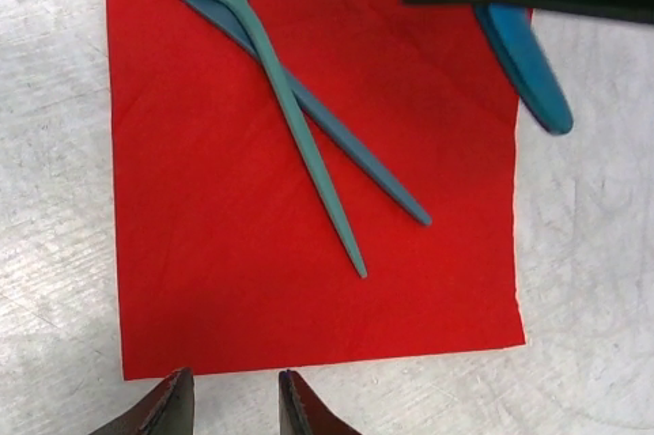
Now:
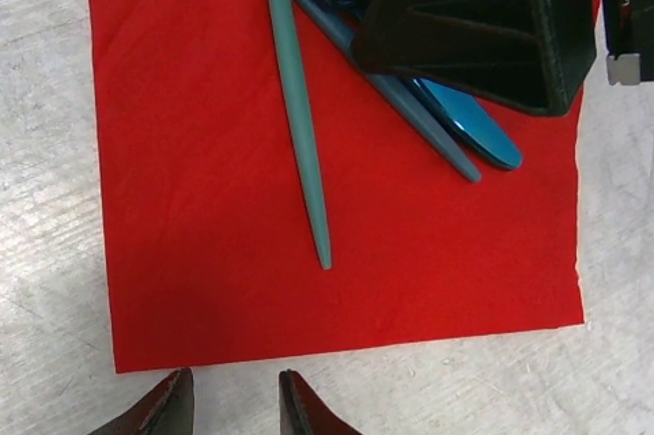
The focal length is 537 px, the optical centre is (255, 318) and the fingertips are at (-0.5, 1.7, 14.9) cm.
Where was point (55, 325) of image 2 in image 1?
[69, 335]
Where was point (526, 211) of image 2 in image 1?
[471, 246]
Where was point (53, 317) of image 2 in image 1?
[68, 328]
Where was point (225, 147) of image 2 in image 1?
[216, 194]
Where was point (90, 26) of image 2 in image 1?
[108, 97]
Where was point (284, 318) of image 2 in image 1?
[266, 335]
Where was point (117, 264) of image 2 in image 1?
[127, 286]
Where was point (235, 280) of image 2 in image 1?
[224, 303]
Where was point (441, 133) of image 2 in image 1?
[396, 185]
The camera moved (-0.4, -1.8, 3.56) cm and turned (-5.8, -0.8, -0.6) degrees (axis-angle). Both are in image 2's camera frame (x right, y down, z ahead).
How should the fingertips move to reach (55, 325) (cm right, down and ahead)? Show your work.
Match in image 1: (69, 335)
Lens distortion: small
Corrected for the turn = (69, 335) rotated by (5.8, 0.8, 0.6) degrees = (77, 279)
Disparity in y = 279 - 325 = -46 px
Pixels from centre = 279 - 318 = -39 px
Depth = (focal length * move down - pixels from centre * move ahead) / disparity = (537 * (-1.8) - (-39) * 3.56) / (-46) = (-966.6 - (-138.84)) / (-46) = -827.76 / (-46) = 18.0 cm
Right of the camera = (x - centre x) * depth / focal length = (55 - 255) * 18.0 / 537 = -6.7 cm
Down from the camera = (y - centre y) * depth / focal length = (325 - 318) * 18.0 / 537 = 0.2 cm
From the fingertips = (right, down, depth) - fingertips = (-6.7, 0.2, 18.0) - (-0.5, 1.7, 14.9) = (-6.2, -1.5, 3.1) cm
Between the fingers? no
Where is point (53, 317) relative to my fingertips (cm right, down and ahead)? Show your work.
Match in image 1: (68, 328)
Lens distortion: small
Corrected for the turn = (68, 328) rotated by (5.8, 0.8, 0.6) degrees = (76, 272)
Disparity in y = 272 - 317 = -45 px
Pixels from centre = 272 - 318 = -46 px
Depth = (focal length * move down - pixels from centre * move ahead) / disparity = (537 * (-1.8) - (-46) * 3.56) / (-45) = (-966.6 - (-163.76)) / (-45) = -802.84 / (-45) = 17.8 cm
Right of the camera = (x - centre x) * depth / focal length = (53 - 255) * 17.8 / 537 = -6.7 cm
Down from the camera = (y - centre y) * depth / focal length = (317 - 318) * 17.8 / 537 = 0.0 cm
From the fingertips = (right, down, depth) - fingertips = (-6.7, 0.0, 17.8) - (-0.5, 1.7, 14.9) = (-6.2, -1.7, 2.9) cm
Between the fingers? no
